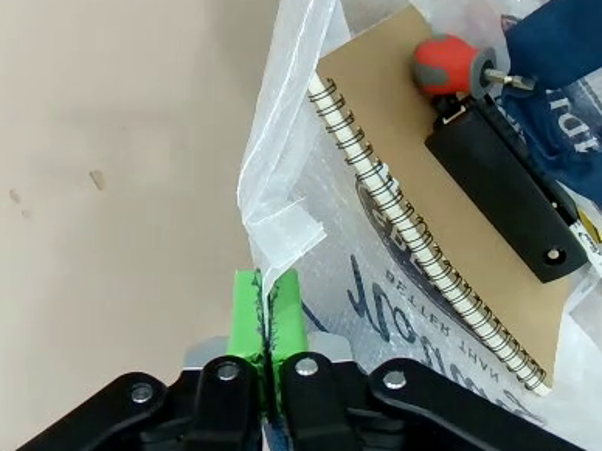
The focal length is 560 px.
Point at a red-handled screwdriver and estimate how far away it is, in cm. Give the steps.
Pixel: (447, 65)
Edges: (473, 95), (474, 48)
Size in the image = sqrt((474 - 473)^2 + (95 - 48)^2) = 47 px
Actual size: about 2.2 cm
Depth = focal length * actual size / size in the image = 560 * 2.2 / 47 = 26.2 cm
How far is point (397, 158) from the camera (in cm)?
24.9
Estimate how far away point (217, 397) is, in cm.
9.5
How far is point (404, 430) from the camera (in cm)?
9.7
